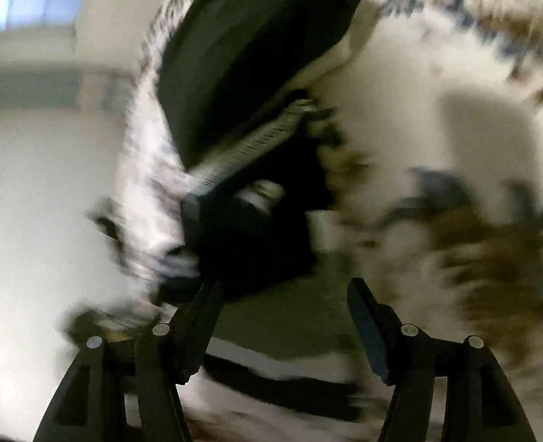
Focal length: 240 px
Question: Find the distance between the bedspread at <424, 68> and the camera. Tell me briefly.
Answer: The depth of the bedspread at <424, 68> is 8.0 cm.

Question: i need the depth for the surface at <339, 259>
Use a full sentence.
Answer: Looking through the camera, the surface at <339, 259> is about 12.1 cm away.

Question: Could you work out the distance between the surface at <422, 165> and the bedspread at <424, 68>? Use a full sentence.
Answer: The estimated distance from the bedspread at <424, 68> to the surface at <422, 165> is 4.8 cm.

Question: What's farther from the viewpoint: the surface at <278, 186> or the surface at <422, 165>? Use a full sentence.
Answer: Checking the surface at <278, 186> against the surface at <422, 165>, the farther from the camera turns out to be the surface at <278, 186>.

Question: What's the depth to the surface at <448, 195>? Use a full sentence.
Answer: Measured from the camera, the surface at <448, 195> is 7.9 cm away.

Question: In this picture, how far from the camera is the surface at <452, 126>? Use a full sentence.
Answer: Seen from the camera, the surface at <452, 126> lies at a depth of 7.5 cm.

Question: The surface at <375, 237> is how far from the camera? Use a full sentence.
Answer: The estimated depth of the surface at <375, 237> from the camera is 10.6 cm.

